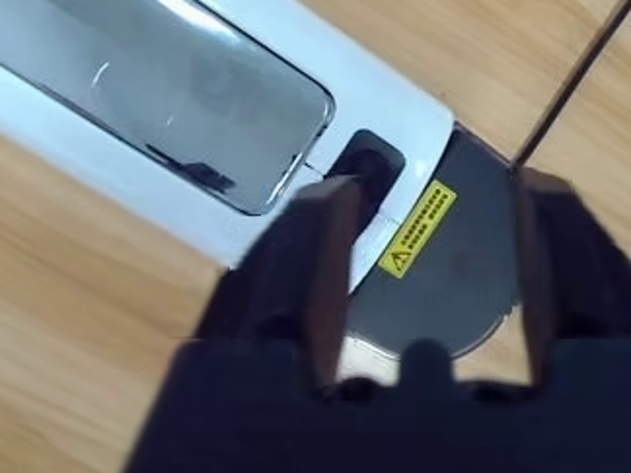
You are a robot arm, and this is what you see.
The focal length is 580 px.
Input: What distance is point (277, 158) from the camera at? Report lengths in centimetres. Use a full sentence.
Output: The depth at point (277, 158) is 19.3 centimetres.
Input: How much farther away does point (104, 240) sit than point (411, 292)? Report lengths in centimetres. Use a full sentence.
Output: Depth-wise, point (104, 240) exceeds point (411, 292) by 16.8 centimetres.
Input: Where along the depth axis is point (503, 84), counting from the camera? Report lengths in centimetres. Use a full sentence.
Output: The image puts point (503, 84) at a depth of 40.2 centimetres.
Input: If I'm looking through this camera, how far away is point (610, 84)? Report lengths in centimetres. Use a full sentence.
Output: Along the camera's viewing axis, point (610, 84) is 40.1 centimetres out.
